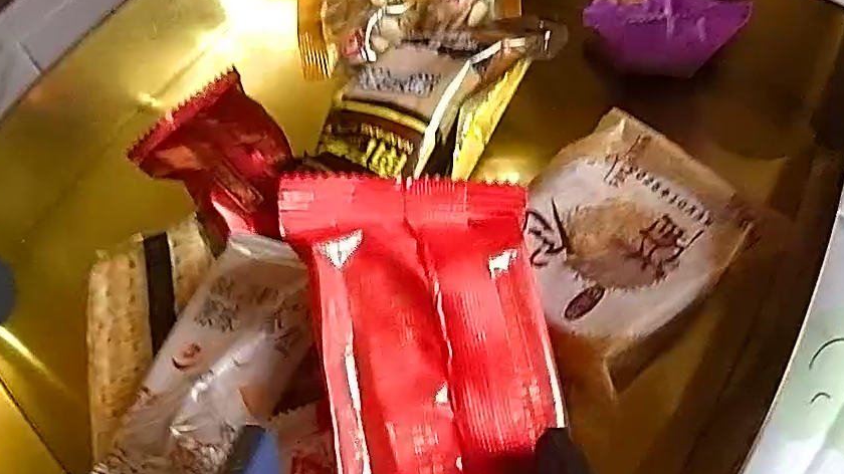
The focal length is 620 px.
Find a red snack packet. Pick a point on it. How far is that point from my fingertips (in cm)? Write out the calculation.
Where the fingertips would meet: pixel (407, 447), depth ≈ 12.9 cm
Red snack packet: pixel (426, 298), depth ≈ 13.3 cm
Forward = object depth - fingertip depth = 13.3 - 12.9 = 0.4 cm
Right of the fingertips ≈ 0.4 cm
Down from the fingertips ≈ -3.2 cm
Straight-line distance = √(forward² + right² + down²) = √(0.4² + 0.4² + (-3.2)²) = 3.2 cm
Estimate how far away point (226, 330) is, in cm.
15.3
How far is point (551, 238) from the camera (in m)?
0.157
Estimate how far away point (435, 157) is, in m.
0.182
